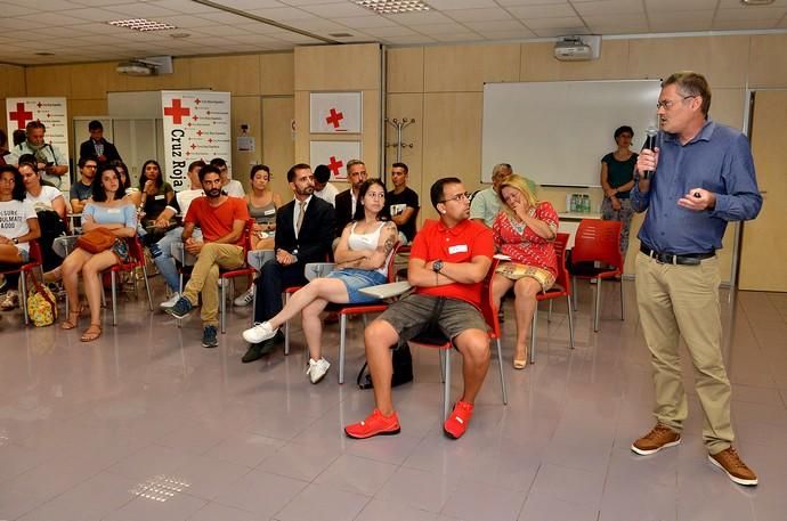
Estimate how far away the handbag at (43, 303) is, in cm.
508.6
